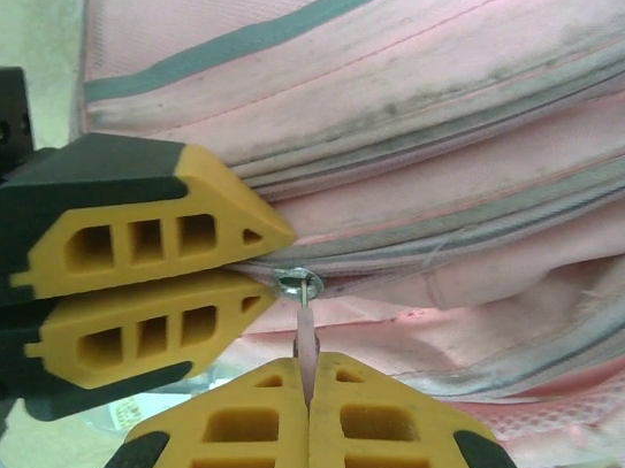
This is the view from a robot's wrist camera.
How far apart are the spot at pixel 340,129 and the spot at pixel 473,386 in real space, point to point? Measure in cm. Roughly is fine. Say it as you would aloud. eight centimetres
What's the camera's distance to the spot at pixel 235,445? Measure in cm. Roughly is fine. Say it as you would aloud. six centimetres
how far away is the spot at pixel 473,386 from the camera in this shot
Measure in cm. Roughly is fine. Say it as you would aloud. thirteen centimetres
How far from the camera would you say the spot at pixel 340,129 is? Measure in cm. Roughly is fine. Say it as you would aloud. twelve centimetres
